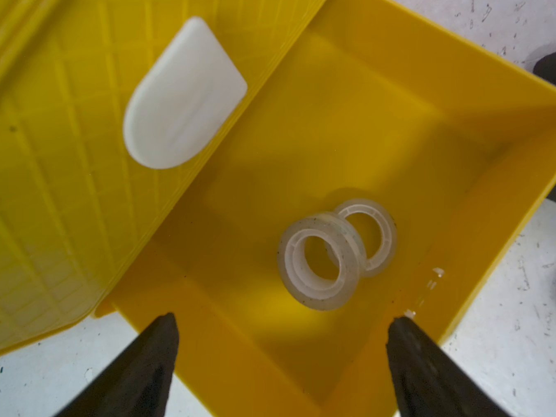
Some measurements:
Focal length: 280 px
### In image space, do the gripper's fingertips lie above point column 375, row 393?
Yes.

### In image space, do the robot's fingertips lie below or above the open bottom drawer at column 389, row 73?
Below.

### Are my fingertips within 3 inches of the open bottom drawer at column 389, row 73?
No.

